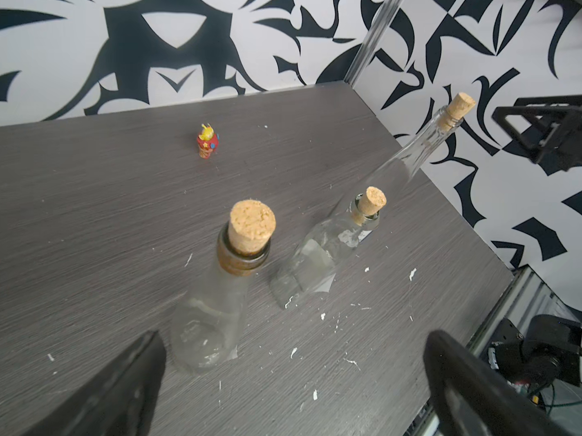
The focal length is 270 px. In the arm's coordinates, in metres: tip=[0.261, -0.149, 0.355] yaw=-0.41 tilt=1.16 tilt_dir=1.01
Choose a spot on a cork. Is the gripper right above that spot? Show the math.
Cork: pixel (242, 236)
Spot straight below the gripper: (206, 404)
Offset right in the image ≈ -0.017 m (measured in the arm's xy plane; from this camera angle, the point appears right of the landing spot)
Offset up in the image ≈ 0.052 m
Image right, in the arm's axes = (cos(yaw), sin(yaw)) = (cos(-0.41), sin(-0.41)) = (0.917, -0.399)
Image up, in the arm's axes = (-sin(yaw), cos(yaw)) = (0.399, 0.917)
Move = offset right × image right + offset up × image up = -0.017 × (0.917, -0.399) + 0.052 × (0.399, 0.917) = (0.005, 0.054) m
Goal = tip + move = (0.261, -0.149) + (0.005, 0.054) = (0.266, -0.095) m
Distance to move = √(0.005² + 0.054²) = 0.054 m
Lined up (within 0.02 m)? 0.054 ≥ 0.02, so no
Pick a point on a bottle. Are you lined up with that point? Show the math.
Bottle: pixel (305, 275)
Spot straight below the gripper: (206, 404)
Offset right in the image ≈ 0.094 m
Offset up in the image ≈ 0.125 m
Image right, in the arm's axes = (cos(yaw), sin(yaw)) = (cos(-0.41), sin(-0.41)) = (0.917, -0.399)
Image up, in the arm's axes = (-sin(yaw), cos(yaw)) = (0.399, 0.917)
Move = offset right × image right + offset up × image up = 0.094 × (0.917, -0.399) + 0.125 × (0.399, 0.917) = (0.136, 0.077) m
Goal = tip + move = (0.261, -0.149) + (0.136, 0.077) = (0.397, -0.072) m
Distance to move = √(0.136² + 0.077²) = 0.156 m
Lined up (within 0.02 m)? 0.156 ≥ 0.02, so no
